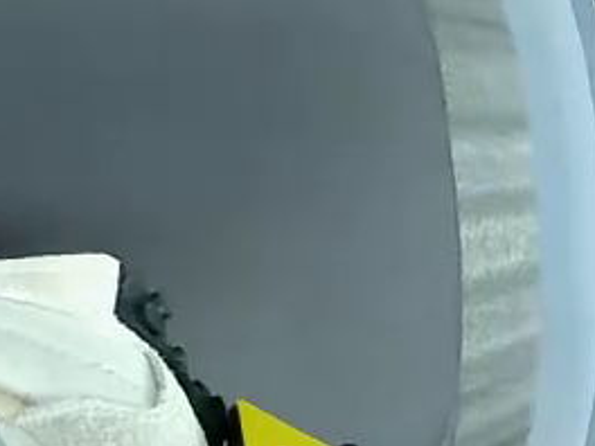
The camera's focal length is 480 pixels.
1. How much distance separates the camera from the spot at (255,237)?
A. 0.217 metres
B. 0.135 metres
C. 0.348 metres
C.
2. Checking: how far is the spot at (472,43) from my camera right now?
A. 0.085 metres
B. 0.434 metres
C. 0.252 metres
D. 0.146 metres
B.
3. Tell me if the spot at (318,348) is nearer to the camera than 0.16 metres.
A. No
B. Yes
A.
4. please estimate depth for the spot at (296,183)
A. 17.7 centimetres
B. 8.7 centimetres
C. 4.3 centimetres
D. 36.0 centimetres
D.
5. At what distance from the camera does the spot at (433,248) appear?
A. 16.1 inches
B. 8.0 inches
A.
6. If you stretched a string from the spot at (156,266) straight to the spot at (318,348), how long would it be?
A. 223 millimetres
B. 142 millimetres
B.
